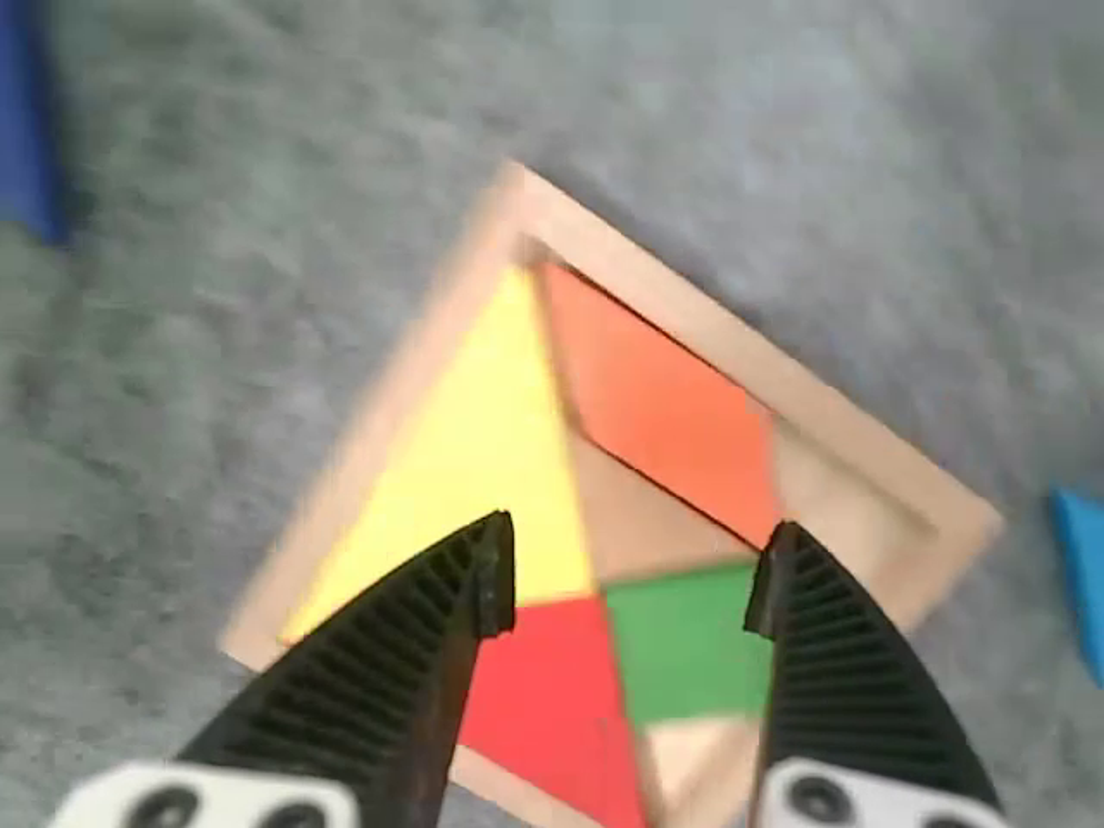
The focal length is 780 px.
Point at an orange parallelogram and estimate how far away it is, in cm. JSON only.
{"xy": [664, 406], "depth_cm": 15.5}
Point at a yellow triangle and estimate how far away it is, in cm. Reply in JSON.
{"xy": [468, 449], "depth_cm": 15.7}
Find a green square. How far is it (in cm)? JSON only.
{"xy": [682, 644], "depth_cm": 16.9}
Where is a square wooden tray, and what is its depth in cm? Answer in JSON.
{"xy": [520, 194], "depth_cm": 14.5}
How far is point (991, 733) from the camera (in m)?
0.19
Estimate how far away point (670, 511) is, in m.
0.16
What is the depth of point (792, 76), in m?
0.15
